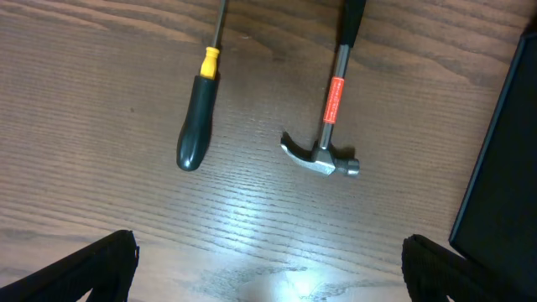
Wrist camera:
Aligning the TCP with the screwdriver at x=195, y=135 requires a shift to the left.
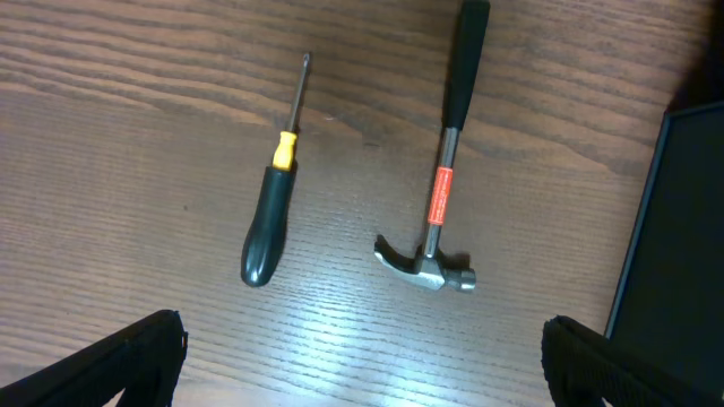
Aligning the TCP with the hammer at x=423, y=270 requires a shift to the right.
